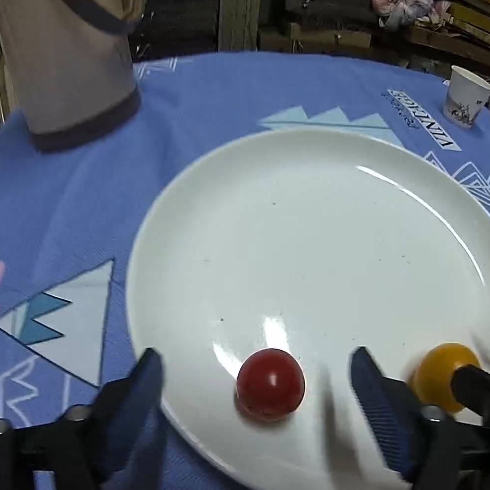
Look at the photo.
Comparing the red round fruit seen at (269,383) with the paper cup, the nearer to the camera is the red round fruit.
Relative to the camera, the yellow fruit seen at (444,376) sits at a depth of 5 inches.
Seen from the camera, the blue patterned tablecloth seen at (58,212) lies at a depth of 9 inches.
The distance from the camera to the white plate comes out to 8 inches.
